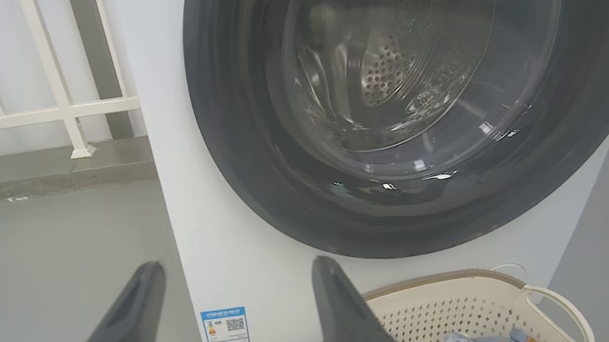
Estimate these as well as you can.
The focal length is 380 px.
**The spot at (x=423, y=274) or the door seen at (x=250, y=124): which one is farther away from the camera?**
the spot at (x=423, y=274)

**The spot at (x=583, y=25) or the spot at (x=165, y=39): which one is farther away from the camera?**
the spot at (x=583, y=25)

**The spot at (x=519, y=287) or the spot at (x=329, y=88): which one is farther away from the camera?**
the spot at (x=519, y=287)

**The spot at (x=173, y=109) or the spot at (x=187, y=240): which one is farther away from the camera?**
the spot at (x=187, y=240)

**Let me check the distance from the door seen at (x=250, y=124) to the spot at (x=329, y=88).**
About 0.120m.

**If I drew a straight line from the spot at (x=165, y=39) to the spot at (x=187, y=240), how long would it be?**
0.233m or so.

